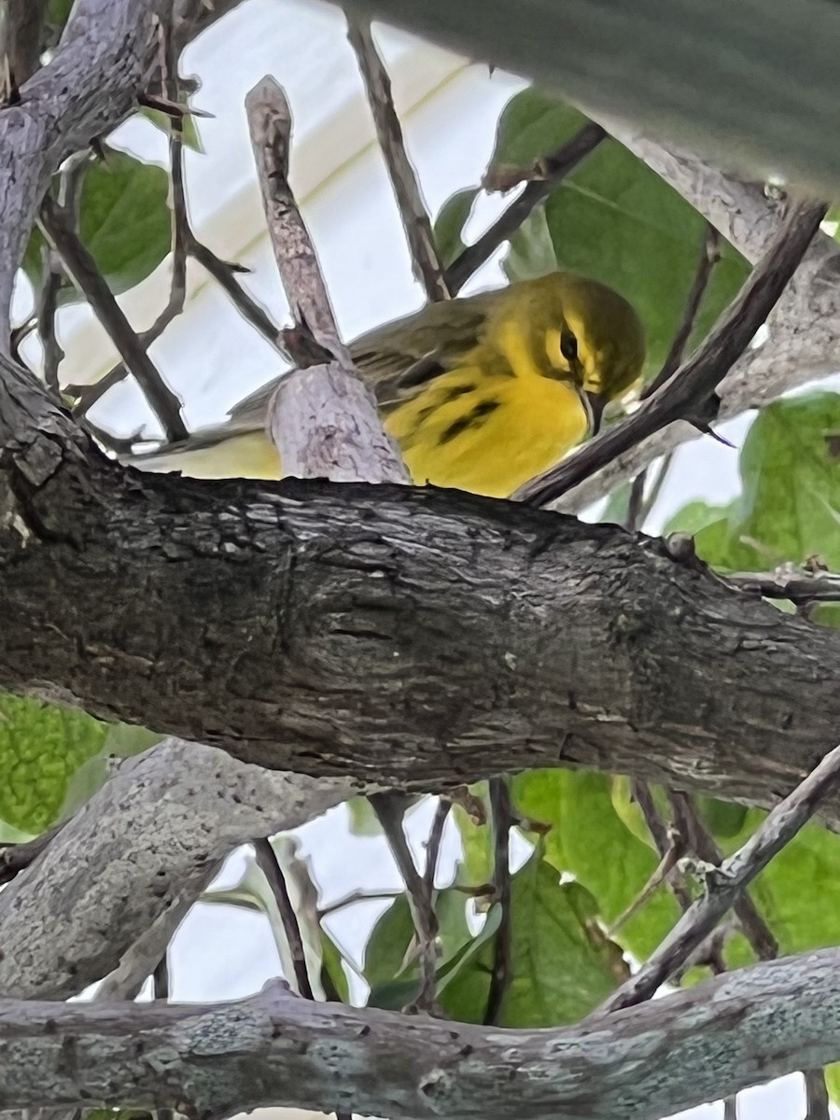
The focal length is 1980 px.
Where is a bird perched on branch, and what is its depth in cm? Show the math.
Pixel: (466, 388)
Opposite edges: (130, 460), (640, 340)
Span in the image = √((640 − 130)² + (460 − 340)²) = 524 px
Physical span ≈ 11.7 cm
Distance = focal length × physical span ÷ span in the image = 1980 × 11.7 ÷ 524 = 44.2 cm
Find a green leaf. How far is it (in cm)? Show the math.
Pixel: (614, 225)
Opposite edges: (502, 113), (712, 321)
Span in the image = √((712 − 502)² + (321 − 113)²) = 296 px
Physical span ≈ 5.5 cm
Distance = focal length × physical span ÷ span in the image = 1980 × 5.5 ÷ 296 = 36.8 cm
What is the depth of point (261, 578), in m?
0.252
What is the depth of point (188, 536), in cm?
25.1
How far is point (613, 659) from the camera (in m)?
0.256
